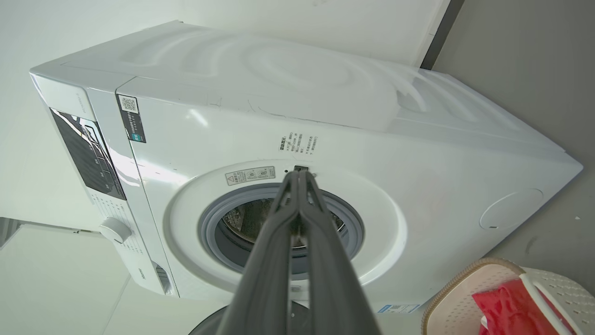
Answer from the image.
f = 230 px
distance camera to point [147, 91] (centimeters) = 27.3
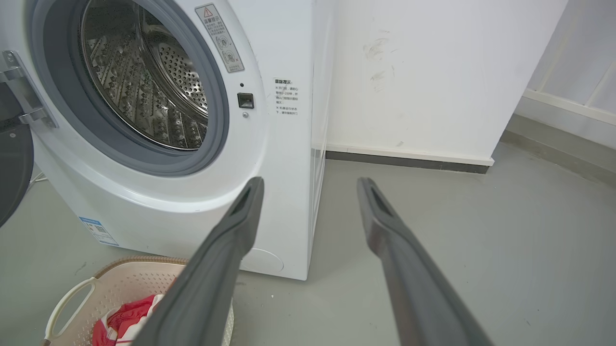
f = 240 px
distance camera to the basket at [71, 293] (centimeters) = 41.3
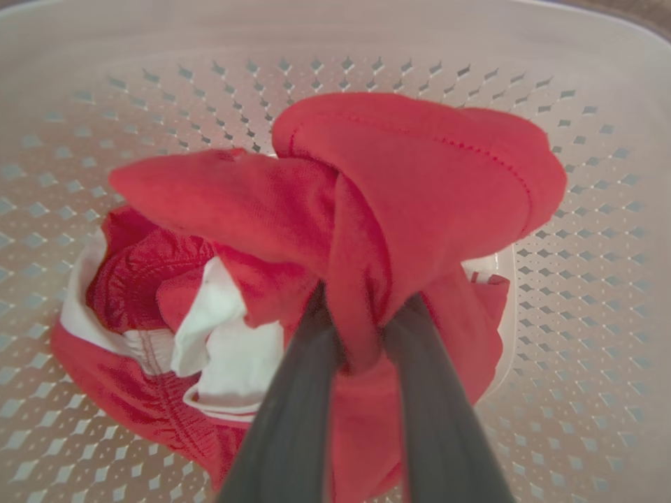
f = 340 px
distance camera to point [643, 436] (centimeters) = 14.3
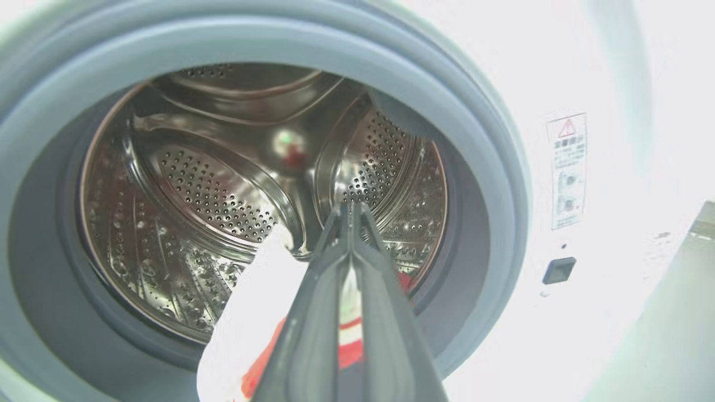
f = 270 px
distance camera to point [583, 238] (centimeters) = 18.3
